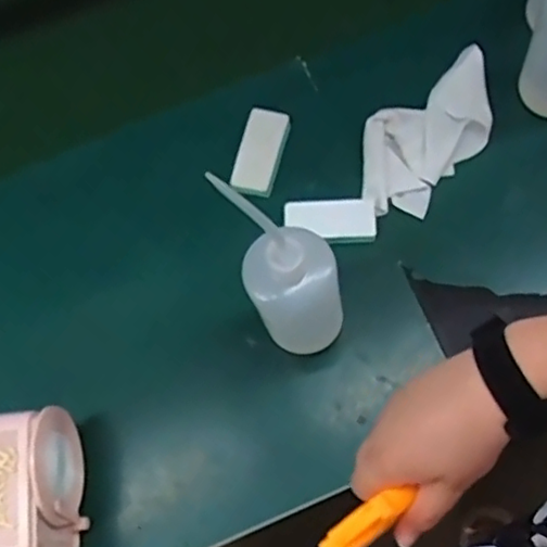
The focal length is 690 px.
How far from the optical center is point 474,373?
15.47 inches

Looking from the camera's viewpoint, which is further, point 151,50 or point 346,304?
point 151,50

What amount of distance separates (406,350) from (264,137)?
266mm

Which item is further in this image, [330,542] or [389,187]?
[389,187]

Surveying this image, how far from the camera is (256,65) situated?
1036mm

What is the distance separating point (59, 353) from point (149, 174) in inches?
8.21

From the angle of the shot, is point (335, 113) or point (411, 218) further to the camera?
point (335, 113)

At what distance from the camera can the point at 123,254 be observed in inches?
28.97

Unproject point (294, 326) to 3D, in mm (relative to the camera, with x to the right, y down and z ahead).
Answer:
(19, 46, 597)

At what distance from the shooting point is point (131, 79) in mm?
1068

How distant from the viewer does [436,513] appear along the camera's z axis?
40.8 centimetres

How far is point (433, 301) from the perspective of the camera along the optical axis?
2.187 ft

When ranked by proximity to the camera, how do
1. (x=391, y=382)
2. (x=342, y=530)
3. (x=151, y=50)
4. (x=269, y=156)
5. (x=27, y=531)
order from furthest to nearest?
1. (x=151, y=50)
2. (x=269, y=156)
3. (x=391, y=382)
4. (x=27, y=531)
5. (x=342, y=530)

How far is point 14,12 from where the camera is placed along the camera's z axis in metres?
1.016

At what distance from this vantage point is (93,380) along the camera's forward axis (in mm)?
738

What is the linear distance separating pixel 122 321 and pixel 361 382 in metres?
0.258

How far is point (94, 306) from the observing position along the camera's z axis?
2.445ft

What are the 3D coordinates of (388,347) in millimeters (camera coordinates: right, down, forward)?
(112, 73, 663)

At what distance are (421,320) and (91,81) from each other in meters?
0.647

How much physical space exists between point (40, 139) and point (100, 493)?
615 millimetres

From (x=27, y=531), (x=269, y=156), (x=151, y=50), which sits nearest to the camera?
(x=27, y=531)

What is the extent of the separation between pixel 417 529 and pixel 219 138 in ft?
1.469

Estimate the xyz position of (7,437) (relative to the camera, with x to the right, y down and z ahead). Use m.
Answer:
(-0.216, 0.136, 0.586)
